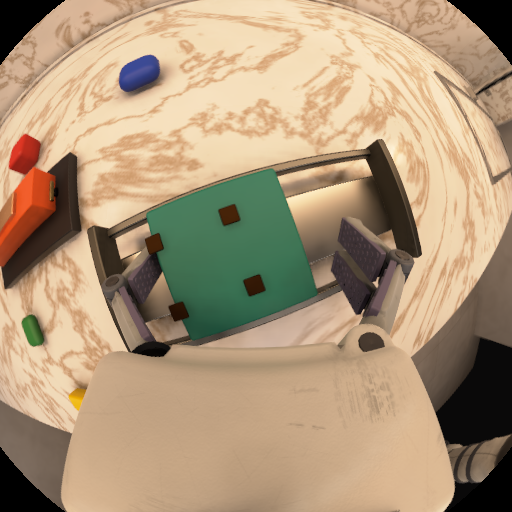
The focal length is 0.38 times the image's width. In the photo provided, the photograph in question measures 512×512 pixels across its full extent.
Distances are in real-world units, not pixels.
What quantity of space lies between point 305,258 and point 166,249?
0.255ft

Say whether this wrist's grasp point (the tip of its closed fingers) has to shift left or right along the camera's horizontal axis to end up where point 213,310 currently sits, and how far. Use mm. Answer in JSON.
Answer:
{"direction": "left", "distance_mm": 21}

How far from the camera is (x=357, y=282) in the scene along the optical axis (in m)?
0.102

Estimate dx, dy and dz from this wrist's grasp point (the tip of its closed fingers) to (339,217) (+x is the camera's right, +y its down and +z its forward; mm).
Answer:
(76, -27, 26)

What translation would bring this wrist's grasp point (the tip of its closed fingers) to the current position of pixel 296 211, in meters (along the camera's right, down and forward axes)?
(0.036, -0.030, 0.022)

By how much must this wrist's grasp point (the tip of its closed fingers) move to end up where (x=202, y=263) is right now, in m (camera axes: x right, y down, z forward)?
(-0.026, 0.011, -0.030)

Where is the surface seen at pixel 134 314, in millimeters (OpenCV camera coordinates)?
(-49, 24, 65)

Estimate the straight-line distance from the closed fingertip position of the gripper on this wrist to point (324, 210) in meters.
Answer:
0.073

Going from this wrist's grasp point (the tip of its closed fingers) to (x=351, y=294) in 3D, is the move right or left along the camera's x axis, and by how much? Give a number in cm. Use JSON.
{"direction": "right", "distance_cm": 6.2}

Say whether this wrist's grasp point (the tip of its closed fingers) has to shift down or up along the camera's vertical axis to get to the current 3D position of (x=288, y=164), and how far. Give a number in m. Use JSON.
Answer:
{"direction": "up", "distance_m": 0.066}

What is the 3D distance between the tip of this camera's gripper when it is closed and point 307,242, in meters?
0.050

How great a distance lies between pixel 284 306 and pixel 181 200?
0.083m

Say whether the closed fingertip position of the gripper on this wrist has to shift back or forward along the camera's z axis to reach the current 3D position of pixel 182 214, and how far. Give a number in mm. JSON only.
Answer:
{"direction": "back", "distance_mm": 32}

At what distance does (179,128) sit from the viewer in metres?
0.166

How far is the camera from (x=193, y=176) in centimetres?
16.8

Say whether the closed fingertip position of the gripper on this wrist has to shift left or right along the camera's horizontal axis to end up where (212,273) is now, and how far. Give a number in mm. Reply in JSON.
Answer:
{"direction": "left", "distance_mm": 21}

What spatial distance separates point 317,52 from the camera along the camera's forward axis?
18.2 centimetres

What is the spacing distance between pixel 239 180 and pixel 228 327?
0.270ft

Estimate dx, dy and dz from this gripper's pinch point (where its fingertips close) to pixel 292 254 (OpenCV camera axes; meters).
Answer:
(0.023, 0.006, -0.025)

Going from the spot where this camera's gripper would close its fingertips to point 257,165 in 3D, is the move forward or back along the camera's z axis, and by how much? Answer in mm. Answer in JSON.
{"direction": "forward", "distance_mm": 44}
